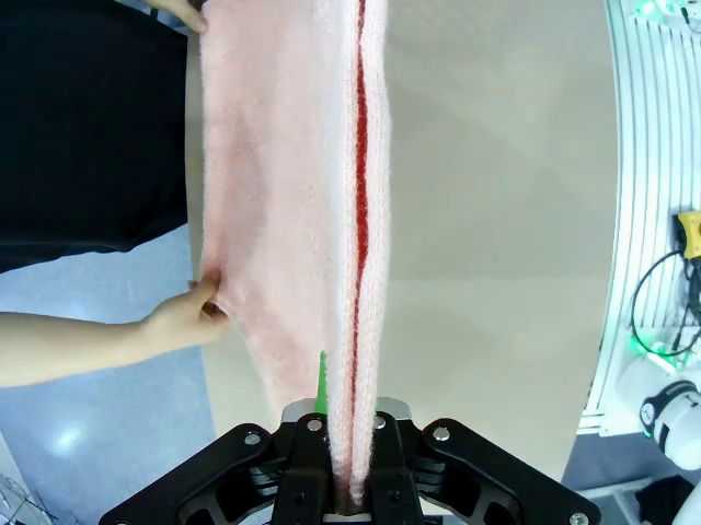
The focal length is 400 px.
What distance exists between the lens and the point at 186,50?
524mm

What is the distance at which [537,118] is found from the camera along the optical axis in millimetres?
445

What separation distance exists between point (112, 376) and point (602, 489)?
2597 millimetres

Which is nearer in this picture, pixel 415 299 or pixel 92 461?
pixel 415 299

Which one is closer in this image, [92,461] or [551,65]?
[551,65]

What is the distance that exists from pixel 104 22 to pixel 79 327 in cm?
37.9

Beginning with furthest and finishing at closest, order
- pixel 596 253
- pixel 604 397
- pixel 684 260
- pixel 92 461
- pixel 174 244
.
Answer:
pixel 92 461 > pixel 174 244 > pixel 604 397 > pixel 684 260 > pixel 596 253

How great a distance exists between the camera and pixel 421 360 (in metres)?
0.54

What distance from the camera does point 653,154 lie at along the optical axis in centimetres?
54.8

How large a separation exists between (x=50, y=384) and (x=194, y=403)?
42.52 inches

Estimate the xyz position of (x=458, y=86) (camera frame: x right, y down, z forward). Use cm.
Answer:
(13.6, -22.9, 45.0)

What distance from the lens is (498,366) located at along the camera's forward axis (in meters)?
0.53

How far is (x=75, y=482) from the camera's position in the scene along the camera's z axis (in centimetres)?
202.7

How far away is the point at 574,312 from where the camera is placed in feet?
1.62

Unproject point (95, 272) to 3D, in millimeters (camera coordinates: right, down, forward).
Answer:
(-1185, 18, 1595)

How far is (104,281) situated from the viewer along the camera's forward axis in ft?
5.24

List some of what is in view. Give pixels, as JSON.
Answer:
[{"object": "towel", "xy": [318, 219]}]

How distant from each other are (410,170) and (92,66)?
1.379 ft
